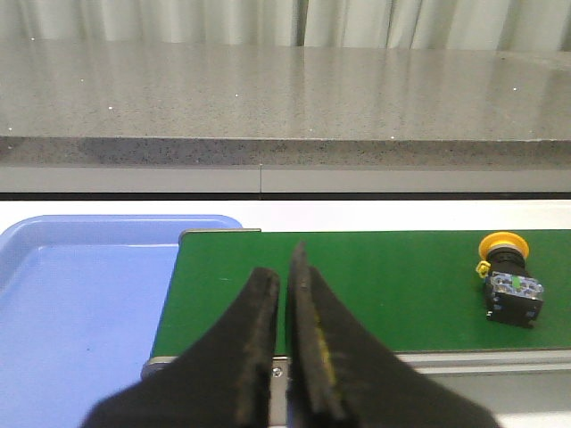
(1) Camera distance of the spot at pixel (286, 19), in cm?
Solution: I'd say 108.0cm.
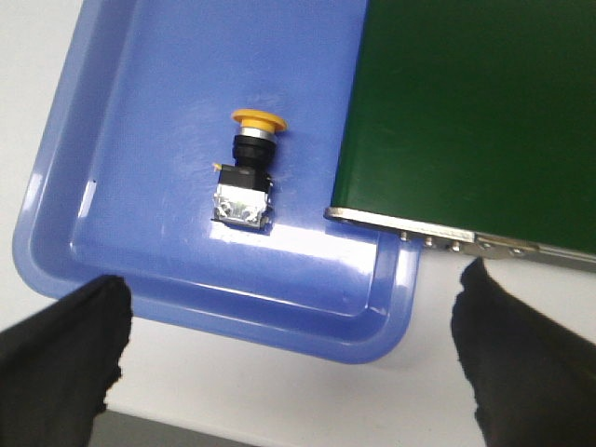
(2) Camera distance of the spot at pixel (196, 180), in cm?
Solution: I'd say 32.9cm.
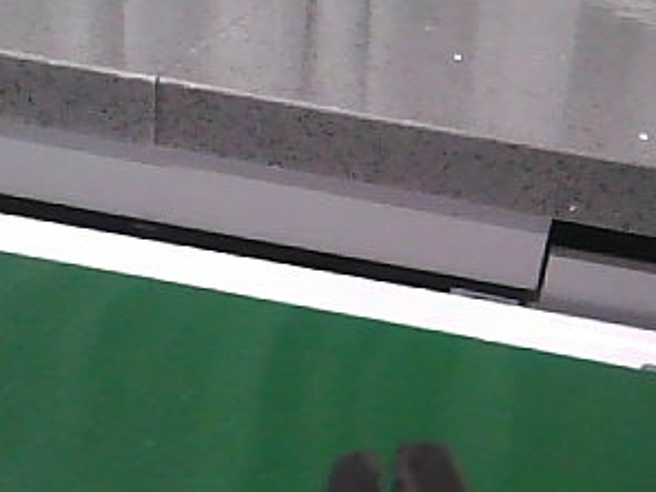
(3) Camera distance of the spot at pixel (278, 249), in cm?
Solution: I'd say 62.7cm.
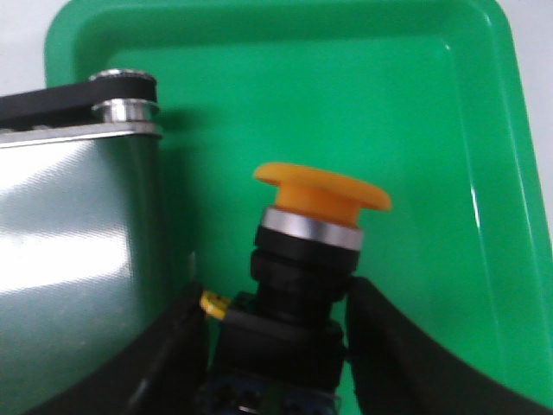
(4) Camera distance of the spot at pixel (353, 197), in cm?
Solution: I'd say 11.1cm.
